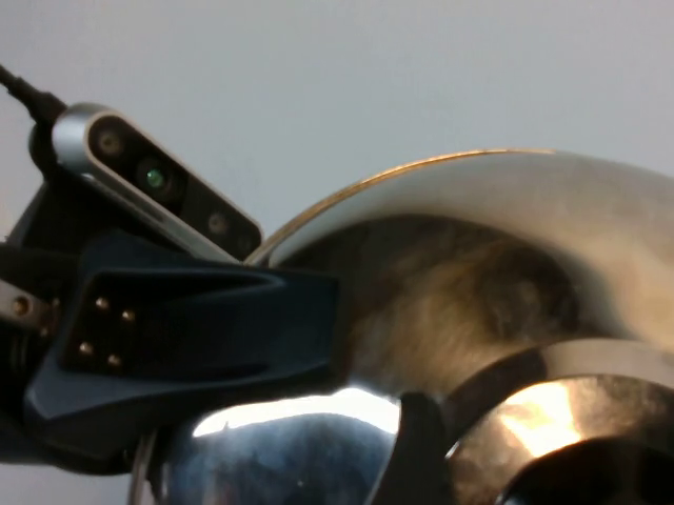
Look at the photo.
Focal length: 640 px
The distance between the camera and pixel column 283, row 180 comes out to 50.4 cm.
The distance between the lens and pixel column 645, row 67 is 36.9 cm.
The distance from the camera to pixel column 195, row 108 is 49.9 cm.
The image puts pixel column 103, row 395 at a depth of 13.3 cm.
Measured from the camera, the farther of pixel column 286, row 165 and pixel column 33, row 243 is pixel column 286, row 165.
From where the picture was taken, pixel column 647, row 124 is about 37.9 cm away.
